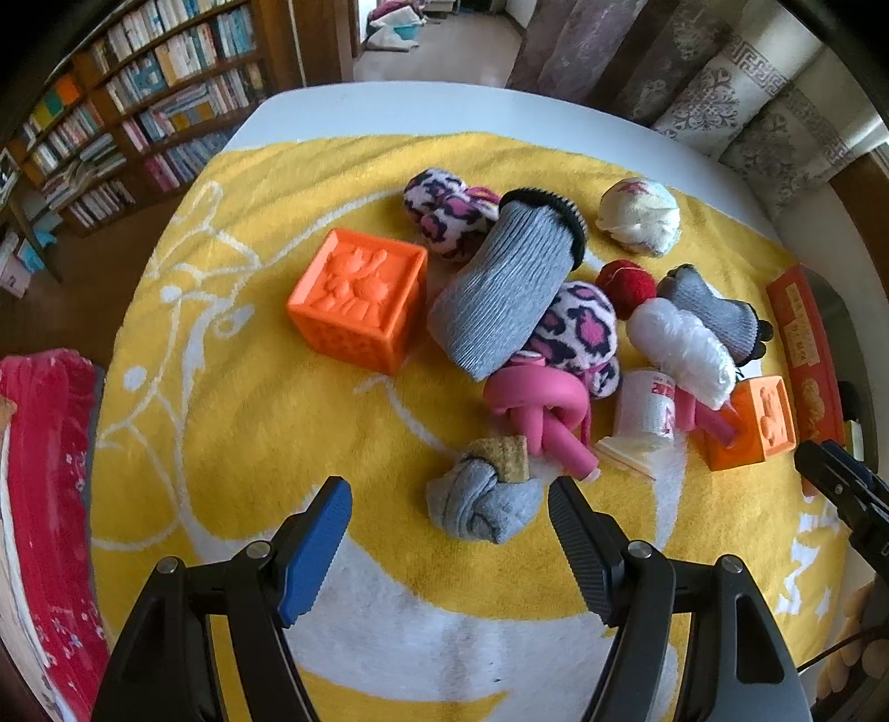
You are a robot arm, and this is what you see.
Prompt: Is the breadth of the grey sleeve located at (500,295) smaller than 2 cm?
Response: No.

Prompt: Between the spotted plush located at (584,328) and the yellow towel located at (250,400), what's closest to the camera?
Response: The spotted plush.

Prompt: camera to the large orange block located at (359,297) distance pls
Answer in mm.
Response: About 146 mm.

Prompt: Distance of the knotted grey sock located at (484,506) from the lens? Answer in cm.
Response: About 13.9 cm.

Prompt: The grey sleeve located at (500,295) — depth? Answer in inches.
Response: About 5.3 in.

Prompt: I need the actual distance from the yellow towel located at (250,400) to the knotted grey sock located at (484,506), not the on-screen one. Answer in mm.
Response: About 141 mm.

